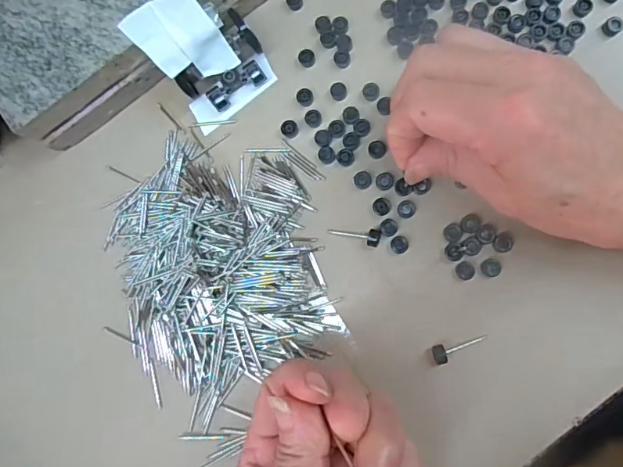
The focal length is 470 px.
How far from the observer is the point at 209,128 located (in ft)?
0.86

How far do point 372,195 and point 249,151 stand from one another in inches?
2.81

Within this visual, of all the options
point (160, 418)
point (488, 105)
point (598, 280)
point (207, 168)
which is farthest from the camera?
point (160, 418)

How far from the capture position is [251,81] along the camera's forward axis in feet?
0.84

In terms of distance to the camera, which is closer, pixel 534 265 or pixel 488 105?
pixel 488 105

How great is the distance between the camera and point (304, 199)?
25.3 cm

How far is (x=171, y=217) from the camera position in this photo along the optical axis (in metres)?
0.26

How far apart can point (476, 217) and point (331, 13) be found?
0.452ft

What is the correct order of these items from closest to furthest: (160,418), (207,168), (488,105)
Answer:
(488,105) < (207,168) < (160,418)

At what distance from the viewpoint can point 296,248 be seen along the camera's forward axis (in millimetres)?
251

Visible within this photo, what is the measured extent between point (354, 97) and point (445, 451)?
0.18m

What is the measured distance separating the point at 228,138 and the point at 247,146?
0.040ft

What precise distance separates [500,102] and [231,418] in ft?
0.65

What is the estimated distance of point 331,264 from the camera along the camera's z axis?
9.86 inches

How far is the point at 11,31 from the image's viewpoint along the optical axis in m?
0.24

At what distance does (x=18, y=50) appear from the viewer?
0.24 m

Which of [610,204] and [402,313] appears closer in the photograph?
[610,204]

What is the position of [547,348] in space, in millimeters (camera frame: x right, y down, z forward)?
(117, 55, 234)

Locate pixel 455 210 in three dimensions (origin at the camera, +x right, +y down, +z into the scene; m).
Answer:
(0.075, -0.013, 0.241)

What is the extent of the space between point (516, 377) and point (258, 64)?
0.21 m

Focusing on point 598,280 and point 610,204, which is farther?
point 598,280

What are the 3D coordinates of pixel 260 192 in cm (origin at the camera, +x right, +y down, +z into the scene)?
(-2.7, -2.3, 25.6)

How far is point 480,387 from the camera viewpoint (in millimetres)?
237
